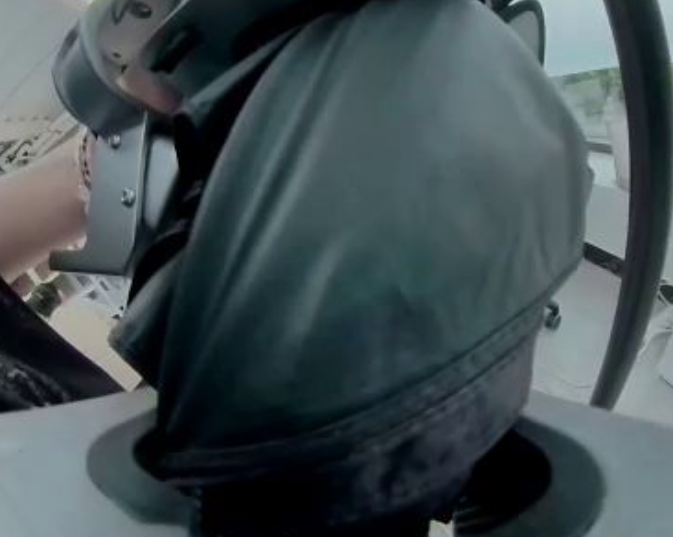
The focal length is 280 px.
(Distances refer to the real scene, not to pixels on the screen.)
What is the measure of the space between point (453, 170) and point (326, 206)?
0.038 m

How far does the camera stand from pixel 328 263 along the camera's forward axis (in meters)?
0.072

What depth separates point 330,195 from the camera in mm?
71

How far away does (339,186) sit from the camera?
7.0 cm

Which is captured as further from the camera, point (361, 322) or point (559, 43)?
point (559, 43)

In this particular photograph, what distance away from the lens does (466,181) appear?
0.240 feet

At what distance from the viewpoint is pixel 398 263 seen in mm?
74

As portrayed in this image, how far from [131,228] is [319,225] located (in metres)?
0.053

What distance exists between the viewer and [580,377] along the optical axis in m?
0.685

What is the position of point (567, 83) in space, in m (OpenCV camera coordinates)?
(1.195, -0.923, 0.995)

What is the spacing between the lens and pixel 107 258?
0.222ft

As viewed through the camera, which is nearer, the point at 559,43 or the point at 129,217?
the point at 129,217

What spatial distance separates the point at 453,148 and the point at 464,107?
0.014 metres

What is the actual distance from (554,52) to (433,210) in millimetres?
1548

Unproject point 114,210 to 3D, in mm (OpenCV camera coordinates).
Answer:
(-64, -15, 67)

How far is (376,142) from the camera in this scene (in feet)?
0.228

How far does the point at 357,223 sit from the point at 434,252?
2.3 cm

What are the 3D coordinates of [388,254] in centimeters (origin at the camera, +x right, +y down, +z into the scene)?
(1.4, -0.4, 7.3)

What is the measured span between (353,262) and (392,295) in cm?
1.4

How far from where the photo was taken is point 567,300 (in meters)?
0.918
